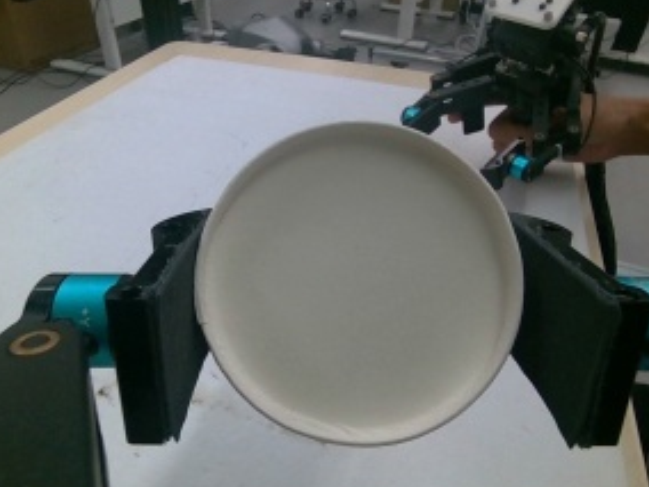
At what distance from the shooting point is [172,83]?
60.0 centimetres

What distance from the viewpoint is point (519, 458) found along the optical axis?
24.0 centimetres

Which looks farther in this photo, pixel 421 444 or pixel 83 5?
pixel 83 5

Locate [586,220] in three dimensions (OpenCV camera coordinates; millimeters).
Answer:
(212, -19, 407)

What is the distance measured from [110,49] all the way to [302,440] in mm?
2272

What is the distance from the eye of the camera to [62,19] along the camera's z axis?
2.278 m

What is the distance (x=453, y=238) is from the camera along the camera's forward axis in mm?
86

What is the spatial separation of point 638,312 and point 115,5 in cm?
236.8

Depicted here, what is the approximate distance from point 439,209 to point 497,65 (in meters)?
0.340

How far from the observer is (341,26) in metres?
3.102

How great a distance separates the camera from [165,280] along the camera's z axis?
0.074 m

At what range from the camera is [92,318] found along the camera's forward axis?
7.7cm

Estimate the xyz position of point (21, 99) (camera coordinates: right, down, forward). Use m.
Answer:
(-1.239, -0.589, 1.968)

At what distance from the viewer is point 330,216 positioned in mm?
86

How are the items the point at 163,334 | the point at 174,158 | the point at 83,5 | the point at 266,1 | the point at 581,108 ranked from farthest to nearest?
1. the point at 266,1
2. the point at 83,5
3. the point at 174,158
4. the point at 581,108
5. the point at 163,334

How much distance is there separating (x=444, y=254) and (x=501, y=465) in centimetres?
19.3

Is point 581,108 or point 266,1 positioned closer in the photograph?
point 581,108

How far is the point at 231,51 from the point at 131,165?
0.361 metres

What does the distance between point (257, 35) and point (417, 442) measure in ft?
6.747

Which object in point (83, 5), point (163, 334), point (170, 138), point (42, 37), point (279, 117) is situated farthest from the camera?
point (83, 5)

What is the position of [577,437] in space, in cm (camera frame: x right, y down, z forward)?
(3.9, 3.0, 7.7)

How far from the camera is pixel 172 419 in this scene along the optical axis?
0.076 metres

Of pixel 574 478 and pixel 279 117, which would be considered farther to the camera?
pixel 279 117
